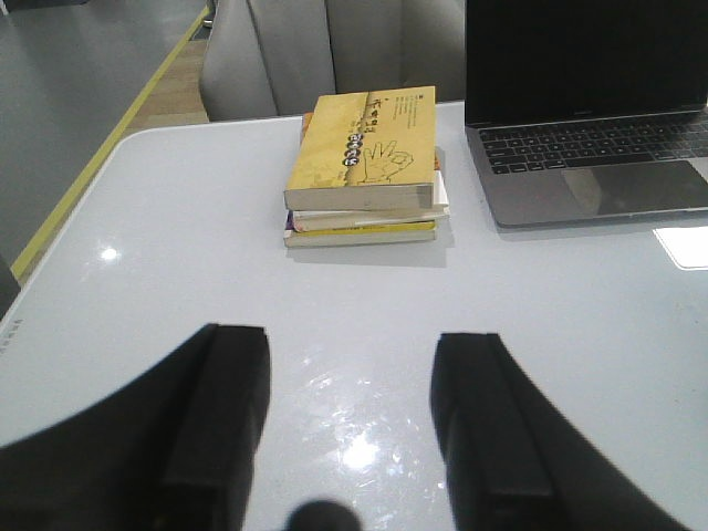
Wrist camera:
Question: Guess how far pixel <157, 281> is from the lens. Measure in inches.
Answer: About 21.1 inches.

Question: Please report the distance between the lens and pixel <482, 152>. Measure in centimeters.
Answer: About 65.0 centimeters.

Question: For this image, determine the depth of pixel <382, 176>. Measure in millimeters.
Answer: About 522 millimeters.

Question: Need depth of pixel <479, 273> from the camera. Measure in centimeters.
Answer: About 50.2 centimeters.

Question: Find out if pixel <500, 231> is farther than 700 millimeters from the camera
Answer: No.

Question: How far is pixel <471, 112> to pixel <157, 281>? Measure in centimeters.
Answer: About 42.7 centimeters.

